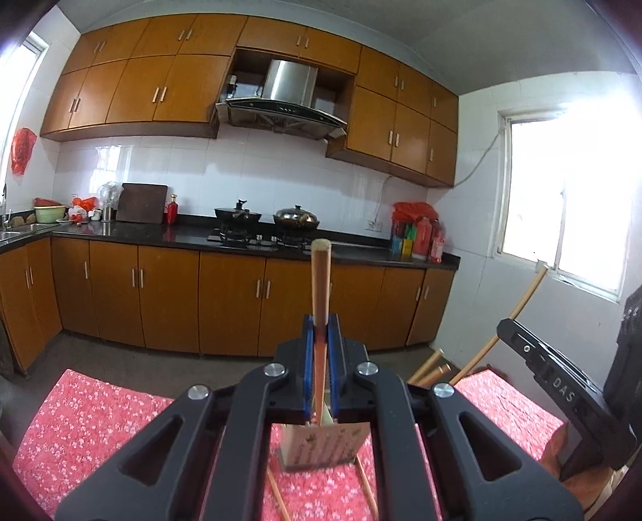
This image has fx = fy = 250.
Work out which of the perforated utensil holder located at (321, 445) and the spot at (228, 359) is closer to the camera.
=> The perforated utensil holder located at (321, 445) sits closer.
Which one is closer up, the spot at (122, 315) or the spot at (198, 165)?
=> The spot at (122, 315) is nearer the lens.
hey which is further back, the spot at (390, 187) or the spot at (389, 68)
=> The spot at (390, 187) is the farther one.
